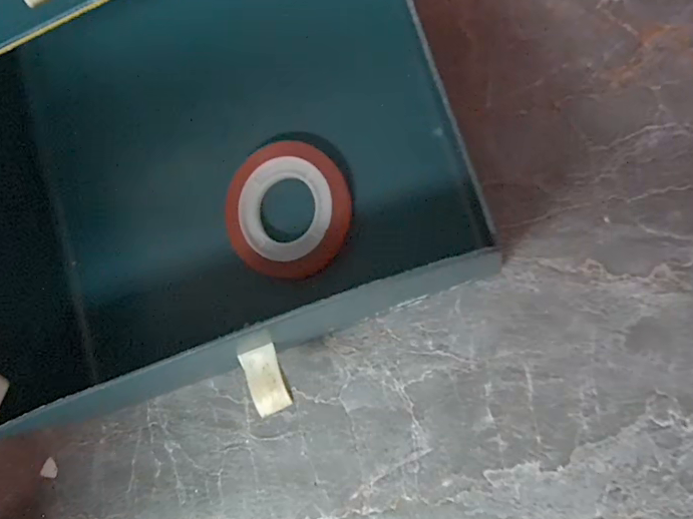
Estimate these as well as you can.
**Question:** To move the bottom drawer located at x=102, y=131 farther from the frame's centre, would a right or left pan of the camera help?
**Answer:** right

**Question:** To keep the part of the bottom drawer located at x=102, y=131 in view, which half of the photo should you cover, the left or right?
**Answer:** right

